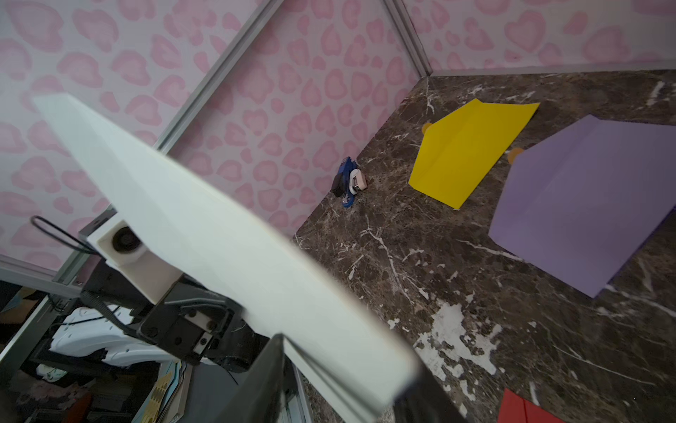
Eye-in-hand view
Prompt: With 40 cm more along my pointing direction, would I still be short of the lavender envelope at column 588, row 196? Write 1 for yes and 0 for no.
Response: 0

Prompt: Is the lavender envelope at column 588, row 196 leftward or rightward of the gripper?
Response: right

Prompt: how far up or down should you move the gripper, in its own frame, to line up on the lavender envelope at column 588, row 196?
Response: down by 3.1 cm

